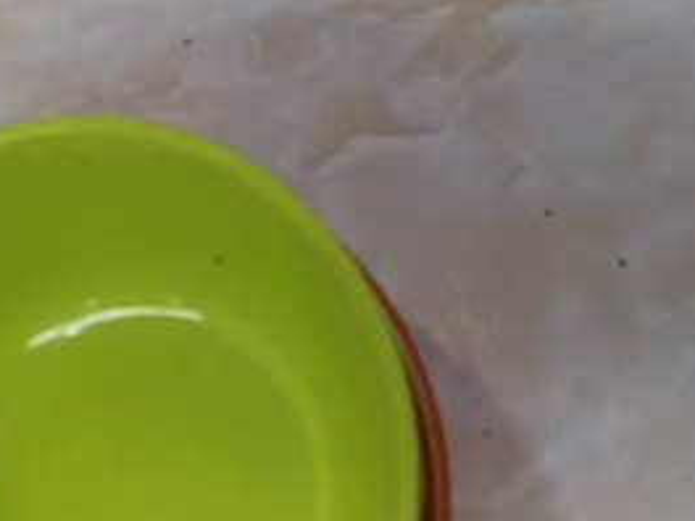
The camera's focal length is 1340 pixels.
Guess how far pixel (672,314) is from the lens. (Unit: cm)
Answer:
I'd estimate 25.8 cm.
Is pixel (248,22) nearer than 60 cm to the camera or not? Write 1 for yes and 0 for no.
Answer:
1
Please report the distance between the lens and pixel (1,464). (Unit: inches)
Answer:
Close to 9.0 in.
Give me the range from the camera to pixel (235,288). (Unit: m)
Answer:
About 0.223 m.
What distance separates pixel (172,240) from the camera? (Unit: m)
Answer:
Estimated at 0.219 m.
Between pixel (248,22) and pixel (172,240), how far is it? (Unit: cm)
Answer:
Close to 8.0 cm.
